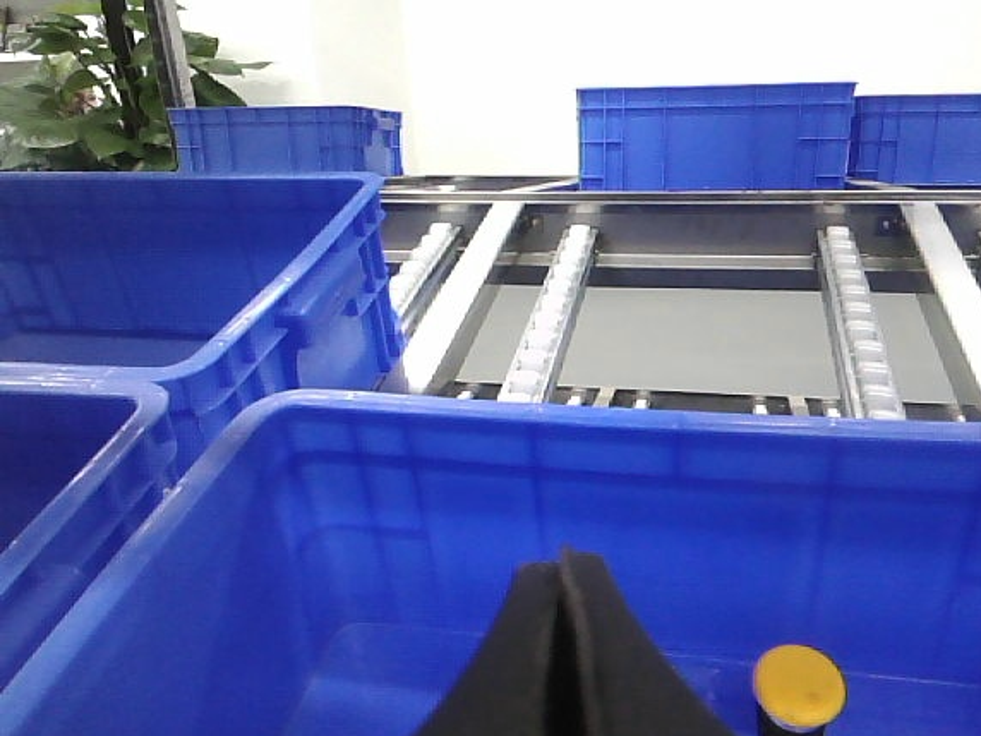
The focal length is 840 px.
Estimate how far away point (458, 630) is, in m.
0.499
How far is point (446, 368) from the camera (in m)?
0.771
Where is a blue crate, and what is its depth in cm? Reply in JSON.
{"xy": [704, 136], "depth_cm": 138.4}
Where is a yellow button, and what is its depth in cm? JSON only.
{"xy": [798, 681], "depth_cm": 36.9}
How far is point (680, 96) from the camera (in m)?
1.371
